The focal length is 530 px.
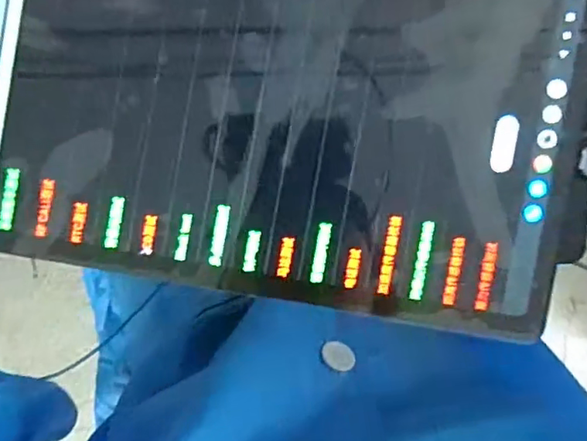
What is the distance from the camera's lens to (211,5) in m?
0.199

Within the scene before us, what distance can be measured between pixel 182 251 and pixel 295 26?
0.098 m

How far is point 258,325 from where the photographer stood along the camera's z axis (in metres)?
0.324

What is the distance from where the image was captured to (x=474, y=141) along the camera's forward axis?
0.214 meters

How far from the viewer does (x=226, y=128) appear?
0.205 metres

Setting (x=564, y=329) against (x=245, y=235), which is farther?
(x=564, y=329)

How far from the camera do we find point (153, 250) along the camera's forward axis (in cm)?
20.7

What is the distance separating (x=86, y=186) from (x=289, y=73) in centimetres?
9.0

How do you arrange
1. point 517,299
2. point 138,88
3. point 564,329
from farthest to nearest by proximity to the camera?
point 564,329
point 517,299
point 138,88

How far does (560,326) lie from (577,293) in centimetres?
7.4

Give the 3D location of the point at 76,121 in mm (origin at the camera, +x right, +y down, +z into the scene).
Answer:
(-83, -38, 200)

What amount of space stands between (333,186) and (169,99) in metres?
0.072

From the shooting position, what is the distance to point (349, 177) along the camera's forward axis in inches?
8.33

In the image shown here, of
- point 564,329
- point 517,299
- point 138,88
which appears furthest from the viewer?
point 564,329

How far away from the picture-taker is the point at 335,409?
0.279 metres

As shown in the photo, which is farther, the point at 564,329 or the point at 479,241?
the point at 564,329

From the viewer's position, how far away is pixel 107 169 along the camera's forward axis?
20.3 centimetres

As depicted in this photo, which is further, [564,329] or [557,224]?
[564,329]

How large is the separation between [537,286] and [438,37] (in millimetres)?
108

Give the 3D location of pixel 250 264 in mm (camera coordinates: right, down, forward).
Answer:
(-17, 17, 211)

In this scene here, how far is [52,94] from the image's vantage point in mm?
198

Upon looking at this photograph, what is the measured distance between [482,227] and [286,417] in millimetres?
133

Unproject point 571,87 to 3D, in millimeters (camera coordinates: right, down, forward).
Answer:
(112, -54, 215)
